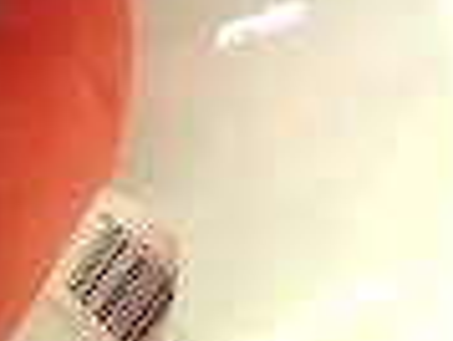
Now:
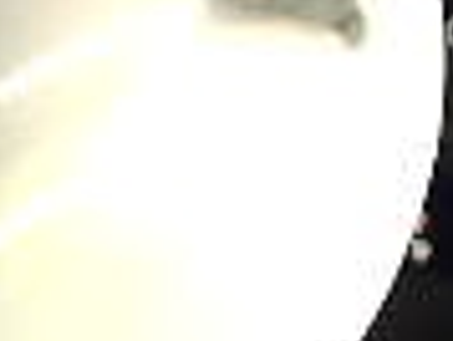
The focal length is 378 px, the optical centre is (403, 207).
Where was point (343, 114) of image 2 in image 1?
out of view
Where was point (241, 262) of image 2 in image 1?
out of view
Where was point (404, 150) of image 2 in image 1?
out of view
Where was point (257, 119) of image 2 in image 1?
out of view
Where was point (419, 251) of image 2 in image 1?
out of view
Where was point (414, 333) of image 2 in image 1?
out of view
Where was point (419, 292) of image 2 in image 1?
out of view
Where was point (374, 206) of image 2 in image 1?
out of view
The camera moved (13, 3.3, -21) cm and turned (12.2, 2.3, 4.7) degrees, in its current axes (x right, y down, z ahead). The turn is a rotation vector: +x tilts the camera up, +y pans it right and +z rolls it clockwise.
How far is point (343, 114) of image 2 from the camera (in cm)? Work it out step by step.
Same point in image 1: out of view, so can't triangulate
Depth ≈ 36.5 cm
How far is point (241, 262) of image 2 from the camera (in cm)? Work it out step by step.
Same point in image 1: out of view, so can't triangulate
Depth ≈ 31.4 cm
